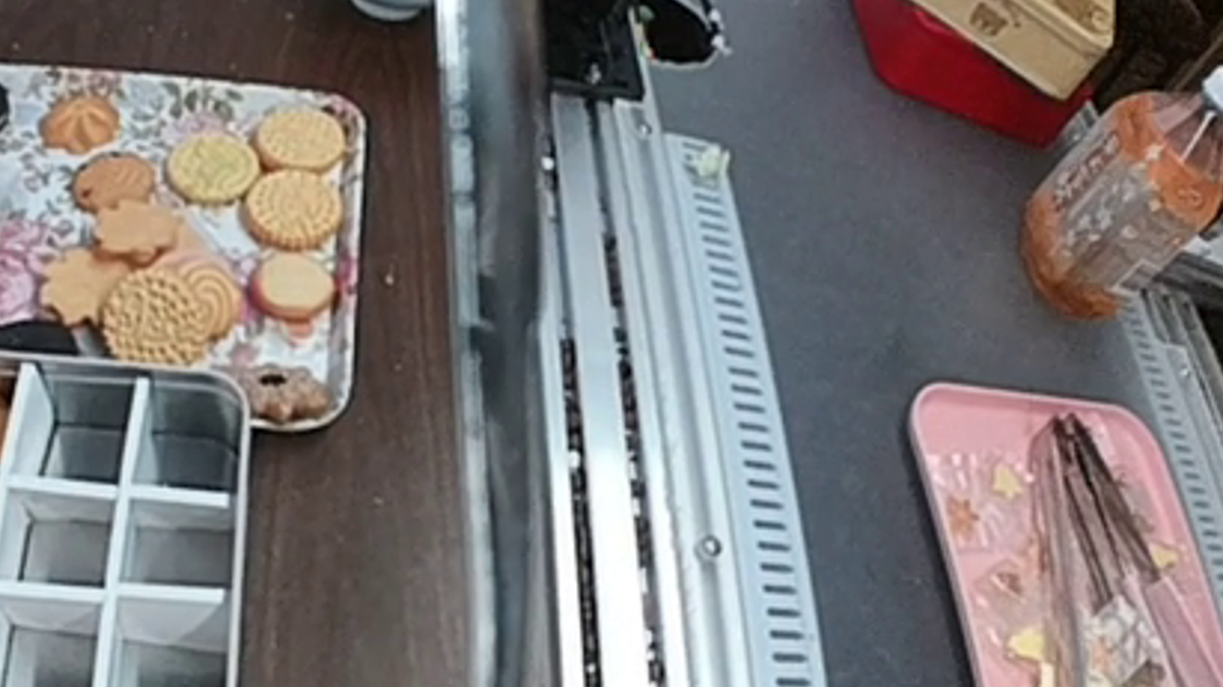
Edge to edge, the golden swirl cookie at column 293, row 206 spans 5 cm.
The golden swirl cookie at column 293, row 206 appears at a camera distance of 47 cm.
